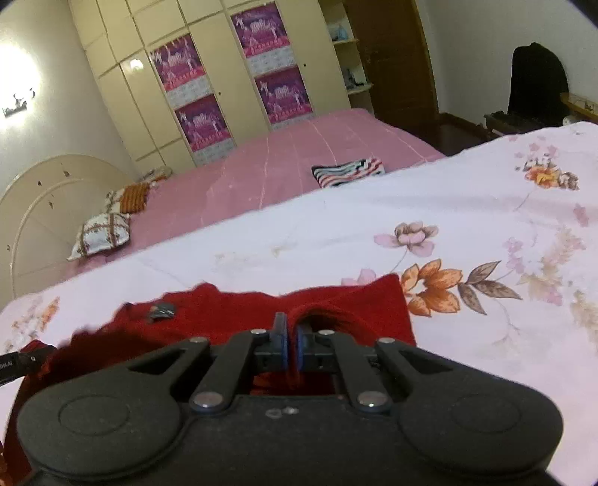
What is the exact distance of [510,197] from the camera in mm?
223

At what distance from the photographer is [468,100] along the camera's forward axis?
204.5 centimetres

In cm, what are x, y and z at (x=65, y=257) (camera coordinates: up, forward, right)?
(-2.0, 119.3, -129.7)

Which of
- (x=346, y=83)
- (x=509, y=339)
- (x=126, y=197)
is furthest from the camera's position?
(x=346, y=83)

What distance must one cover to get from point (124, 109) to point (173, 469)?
106.29 inches

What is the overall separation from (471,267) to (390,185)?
16.2cm

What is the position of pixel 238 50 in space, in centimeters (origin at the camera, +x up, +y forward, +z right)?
(162.7, 175.3, -43.3)

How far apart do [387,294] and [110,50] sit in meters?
2.773

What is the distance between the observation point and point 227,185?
3.762ft

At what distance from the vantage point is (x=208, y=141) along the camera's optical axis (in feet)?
7.215

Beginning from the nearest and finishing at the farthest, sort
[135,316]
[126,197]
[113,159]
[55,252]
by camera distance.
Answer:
1. [135,316]
2. [55,252]
3. [126,197]
4. [113,159]

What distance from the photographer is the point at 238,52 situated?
1762mm

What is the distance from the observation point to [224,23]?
158.4 centimetres

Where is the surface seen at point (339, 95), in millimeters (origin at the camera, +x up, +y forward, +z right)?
(1348, 2068, 401)

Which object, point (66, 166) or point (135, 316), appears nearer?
point (135, 316)

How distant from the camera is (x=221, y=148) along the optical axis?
7.382 ft

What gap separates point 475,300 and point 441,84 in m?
3.258

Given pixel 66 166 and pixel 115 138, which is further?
pixel 115 138

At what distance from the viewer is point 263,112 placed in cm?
210.6

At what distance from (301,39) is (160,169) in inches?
65.29

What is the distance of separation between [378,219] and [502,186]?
6.24 inches

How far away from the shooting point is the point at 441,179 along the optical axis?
295 mm

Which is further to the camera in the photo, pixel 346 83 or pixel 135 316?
pixel 346 83
